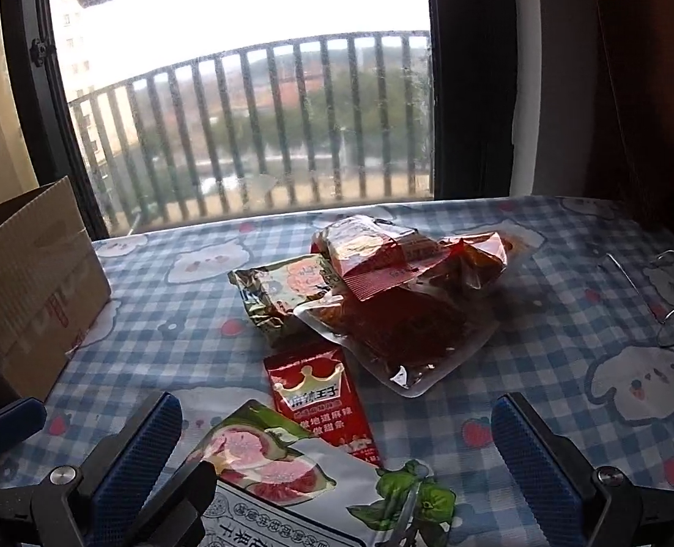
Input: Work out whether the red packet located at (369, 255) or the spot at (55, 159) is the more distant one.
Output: the spot at (55, 159)
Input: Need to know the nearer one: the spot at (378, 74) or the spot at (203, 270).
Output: the spot at (203, 270)
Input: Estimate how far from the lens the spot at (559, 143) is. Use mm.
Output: 472 millimetres
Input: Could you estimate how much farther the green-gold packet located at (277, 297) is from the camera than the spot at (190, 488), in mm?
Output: 221 millimetres
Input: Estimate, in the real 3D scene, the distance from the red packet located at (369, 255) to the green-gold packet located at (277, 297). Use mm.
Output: 84 millimetres
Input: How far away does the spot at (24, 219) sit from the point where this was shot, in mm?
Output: 243 millimetres
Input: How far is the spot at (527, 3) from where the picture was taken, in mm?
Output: 387 millimetres
